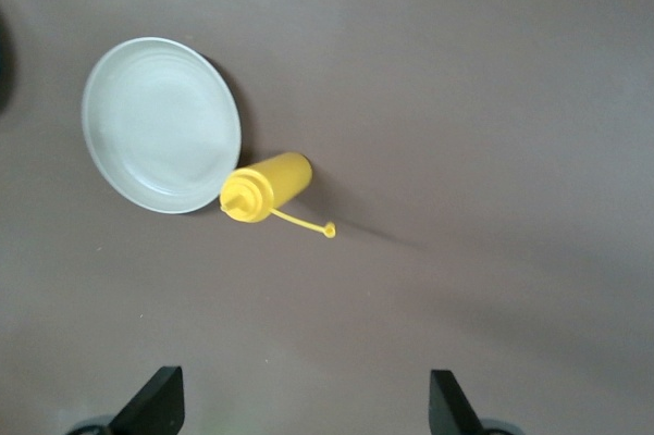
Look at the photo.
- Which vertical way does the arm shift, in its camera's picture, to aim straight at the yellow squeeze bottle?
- Up.
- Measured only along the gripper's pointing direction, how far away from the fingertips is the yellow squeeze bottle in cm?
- ~20 centimeters.
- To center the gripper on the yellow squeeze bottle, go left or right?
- Left.
